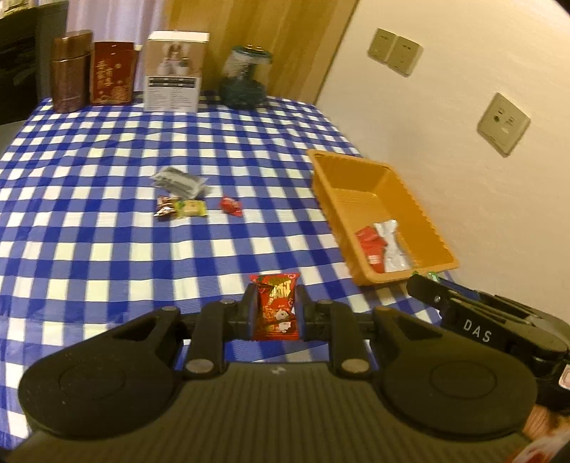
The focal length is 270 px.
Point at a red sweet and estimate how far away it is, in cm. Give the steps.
Pixel: (230, 206)
Edges: (219, 203), (242, 209)
Size in the image = √((242 − 219)² + (209 − 203)²) = 24 px
Actual size ≈ 3.6 cm
Depth = focal length × actual size ÷ size in the image = 270 × 3.6 ÷ 24 = 40.5 cm
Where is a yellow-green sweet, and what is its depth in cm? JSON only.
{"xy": [192, 208], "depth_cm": 37.1}
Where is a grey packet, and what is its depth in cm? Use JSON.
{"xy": [178, 180], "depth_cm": 38.8}
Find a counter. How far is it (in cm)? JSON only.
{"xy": [107, 149], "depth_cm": 41.8}
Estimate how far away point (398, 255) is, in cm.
40.5
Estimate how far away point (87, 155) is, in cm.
39.1
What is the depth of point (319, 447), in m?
0.035
